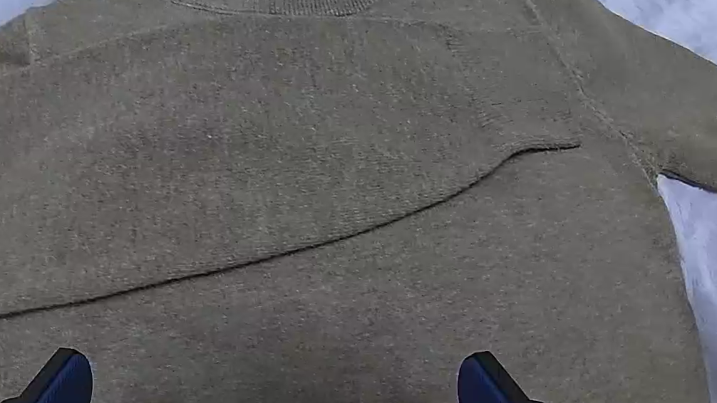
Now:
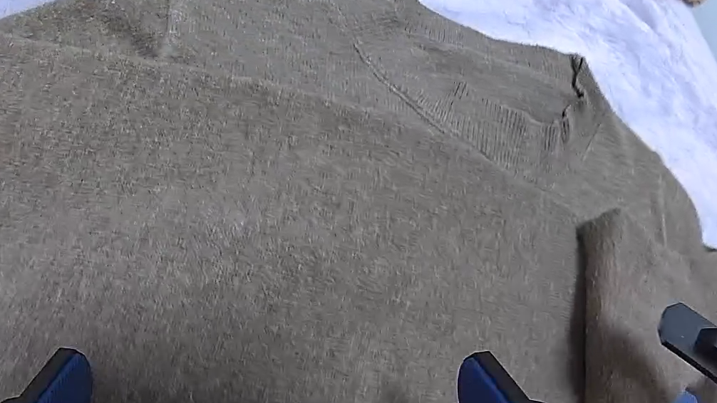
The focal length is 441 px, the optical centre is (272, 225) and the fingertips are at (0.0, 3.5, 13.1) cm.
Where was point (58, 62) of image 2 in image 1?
out of view
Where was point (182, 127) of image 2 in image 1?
[51, 95]
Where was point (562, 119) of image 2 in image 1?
out of view
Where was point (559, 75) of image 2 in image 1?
out of view
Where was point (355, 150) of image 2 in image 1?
[157, 56]
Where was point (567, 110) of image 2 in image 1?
out of view
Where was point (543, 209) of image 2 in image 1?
[355, 30]
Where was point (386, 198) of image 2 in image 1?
[186, 75]
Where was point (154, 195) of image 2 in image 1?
[45, 142]
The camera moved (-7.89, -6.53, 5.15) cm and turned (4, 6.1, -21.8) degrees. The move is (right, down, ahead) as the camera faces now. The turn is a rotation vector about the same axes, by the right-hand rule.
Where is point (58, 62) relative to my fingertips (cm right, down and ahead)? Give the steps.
In image 1: out of view, so can't triangulate
Depth by eye ≈ 14.9 cm
Right of the camera ≈ -8.3 cm
Down from the camera ≈ -6.4 cm
From the fingertips = (right, down, depth) - fingertips = (-8.3, -6.4, 14.9) - (0.0, 3.5, 13.1) = (-8.3, -9.9, 1.8) cm
Between the fingers? no
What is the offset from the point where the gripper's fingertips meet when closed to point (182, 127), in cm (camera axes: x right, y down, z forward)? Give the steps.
In image 1: (51, 95)
Lens distortion: too large to triangulate
Depth by eye ≈ 15.5 cm
Right of the camera ≈ -3.2 cm
Down from the camera ≈ -3.6 cm
From the fingertips = (right, down, depth) - fingertips = (-3.2, -3.6, 15.5) - (0.0, 3.5, 13.1) = (-3.2, -7.1, 2.4) cm
Between the fingers? no
